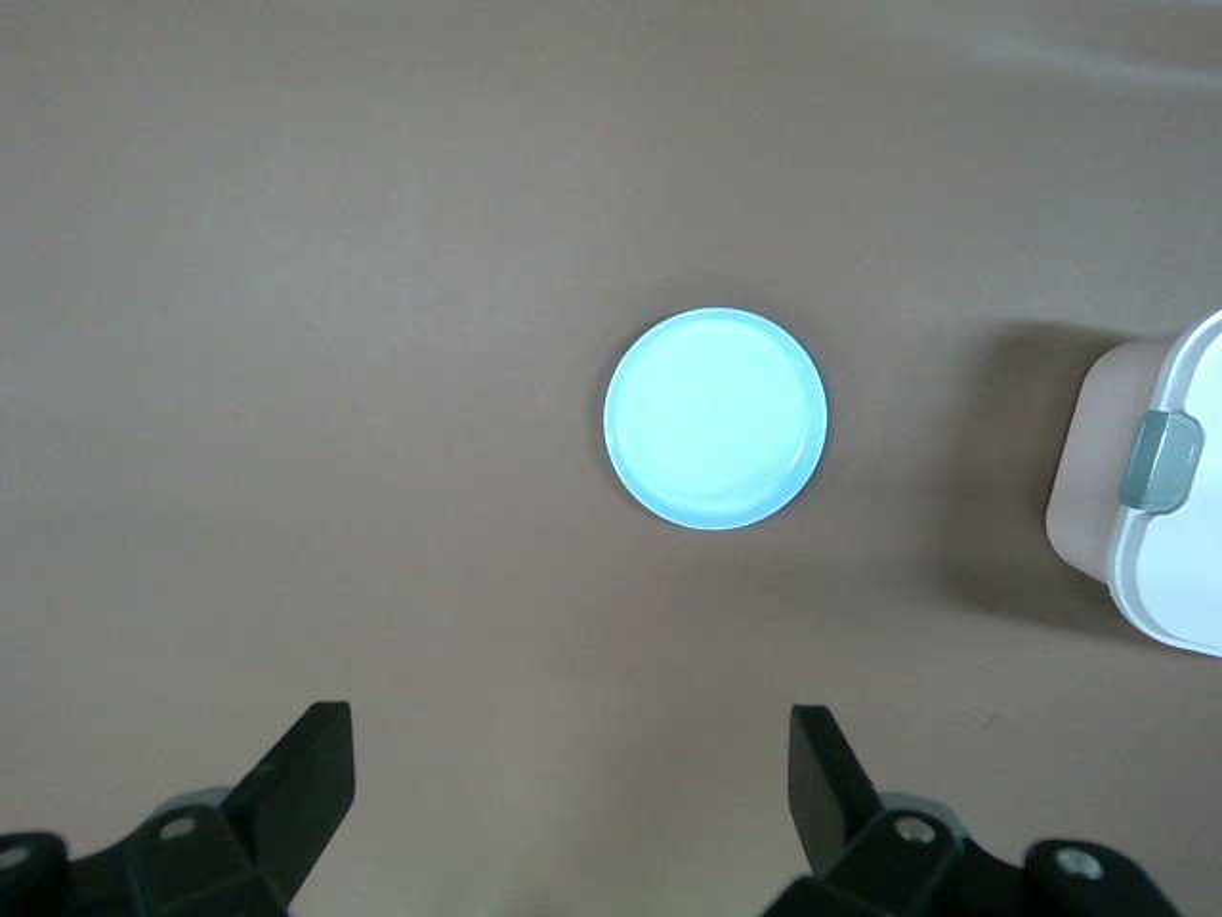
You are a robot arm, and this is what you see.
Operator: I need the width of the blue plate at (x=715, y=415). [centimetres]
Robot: 18.5 centimetres or so.
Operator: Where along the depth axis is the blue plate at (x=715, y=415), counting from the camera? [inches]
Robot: Estimated at 24.7 inches.
